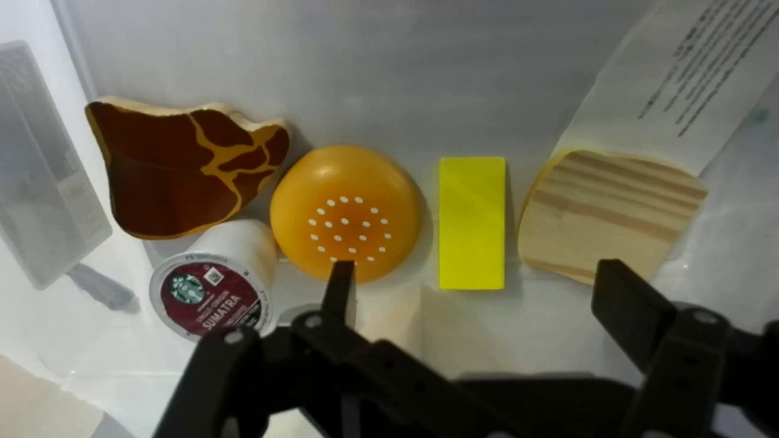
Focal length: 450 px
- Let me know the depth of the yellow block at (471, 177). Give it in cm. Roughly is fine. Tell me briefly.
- The estimated depth of the yellow block at (471, 177) from the camera is 20 cm.
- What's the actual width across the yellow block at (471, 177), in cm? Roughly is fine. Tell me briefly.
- The true width of the yellow block at (471, 177) is 3 cm.
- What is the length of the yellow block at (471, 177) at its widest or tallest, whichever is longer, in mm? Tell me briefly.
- In real life, the yellow block at (471, 177) is about 62 mm long.
